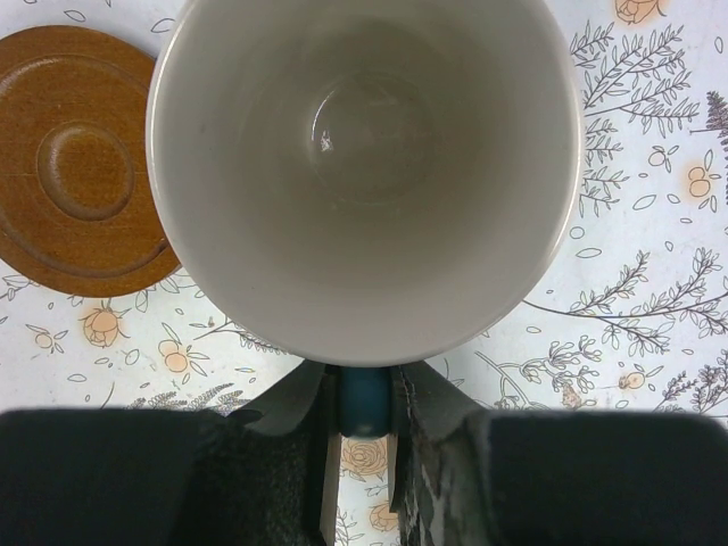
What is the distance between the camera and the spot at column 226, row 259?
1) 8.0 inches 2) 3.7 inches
2
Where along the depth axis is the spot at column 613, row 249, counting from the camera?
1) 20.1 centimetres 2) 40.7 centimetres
1
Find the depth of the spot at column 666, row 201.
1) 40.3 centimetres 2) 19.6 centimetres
2
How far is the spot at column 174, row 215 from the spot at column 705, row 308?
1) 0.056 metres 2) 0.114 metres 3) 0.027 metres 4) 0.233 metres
4
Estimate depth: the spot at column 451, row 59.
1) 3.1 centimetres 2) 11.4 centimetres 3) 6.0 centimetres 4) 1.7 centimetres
2
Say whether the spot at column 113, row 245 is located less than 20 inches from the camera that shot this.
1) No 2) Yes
2
